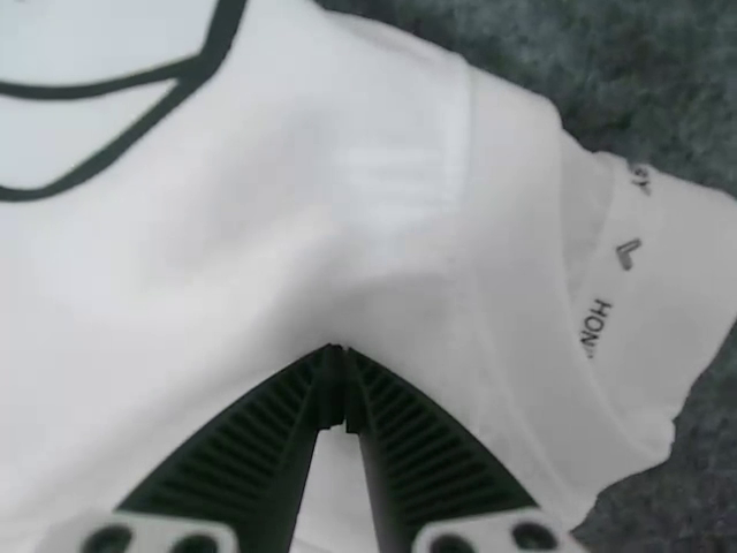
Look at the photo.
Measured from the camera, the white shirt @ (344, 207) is 13 centimeters away.
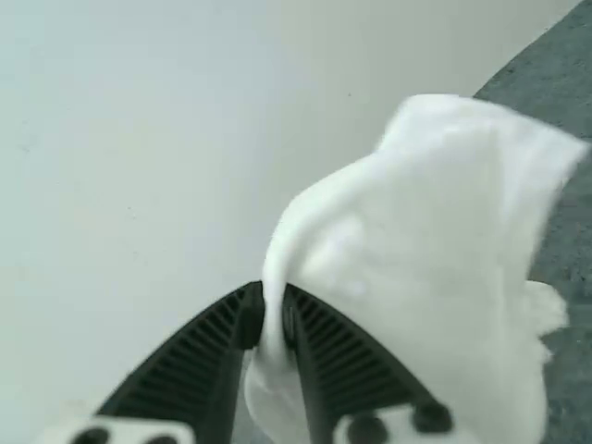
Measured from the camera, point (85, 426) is 7 centimeters away.
